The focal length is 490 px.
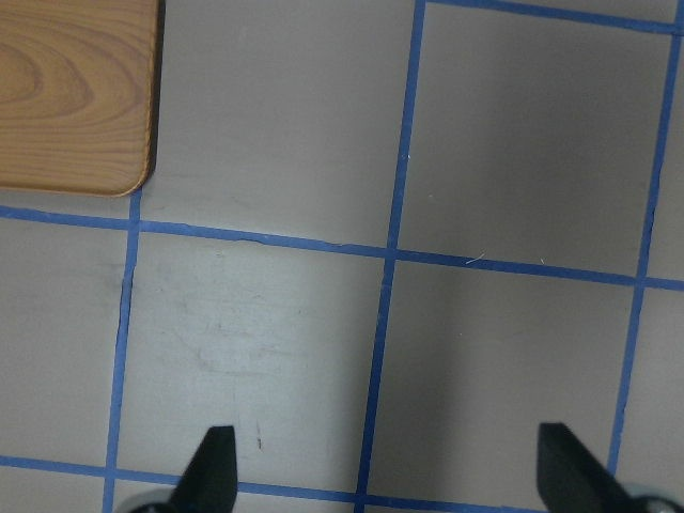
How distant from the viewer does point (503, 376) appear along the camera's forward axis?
1.562ft

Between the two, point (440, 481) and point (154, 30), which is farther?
point (440, 481)

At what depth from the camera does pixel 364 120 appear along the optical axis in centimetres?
46.0

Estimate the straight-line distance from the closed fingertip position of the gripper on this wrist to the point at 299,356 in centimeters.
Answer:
31.8

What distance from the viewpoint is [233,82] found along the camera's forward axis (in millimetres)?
456

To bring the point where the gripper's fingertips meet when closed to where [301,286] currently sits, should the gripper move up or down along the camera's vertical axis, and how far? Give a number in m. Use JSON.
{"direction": "up", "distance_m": 0.029}

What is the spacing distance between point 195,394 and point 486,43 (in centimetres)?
43.0

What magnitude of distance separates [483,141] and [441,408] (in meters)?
0.258

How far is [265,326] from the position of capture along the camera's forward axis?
46.9cm

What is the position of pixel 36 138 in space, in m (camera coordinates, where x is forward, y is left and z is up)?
(0.452, 0.285, 0.108)

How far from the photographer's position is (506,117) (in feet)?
1.519

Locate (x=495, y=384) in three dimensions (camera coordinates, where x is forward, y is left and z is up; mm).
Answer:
(476, -143, -124)

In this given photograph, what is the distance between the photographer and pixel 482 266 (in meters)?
0.470

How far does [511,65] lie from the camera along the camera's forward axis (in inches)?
18.13

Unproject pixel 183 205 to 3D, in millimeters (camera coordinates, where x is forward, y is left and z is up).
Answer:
(461, 152, 47)

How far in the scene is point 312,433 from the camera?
475 mm

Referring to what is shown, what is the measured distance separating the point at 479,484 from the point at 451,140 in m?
0.333

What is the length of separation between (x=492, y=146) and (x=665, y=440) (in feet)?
1.099

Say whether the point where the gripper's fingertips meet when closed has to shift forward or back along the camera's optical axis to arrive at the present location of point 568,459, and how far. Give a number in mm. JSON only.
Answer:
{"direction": "back", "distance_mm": 35}

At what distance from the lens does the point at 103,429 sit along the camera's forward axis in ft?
1.544

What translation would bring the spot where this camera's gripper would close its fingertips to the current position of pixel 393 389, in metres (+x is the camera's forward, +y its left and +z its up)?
(0.314, -0.033, -0.070)

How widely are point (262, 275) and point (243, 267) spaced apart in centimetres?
1.9

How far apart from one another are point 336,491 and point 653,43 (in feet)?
1.713
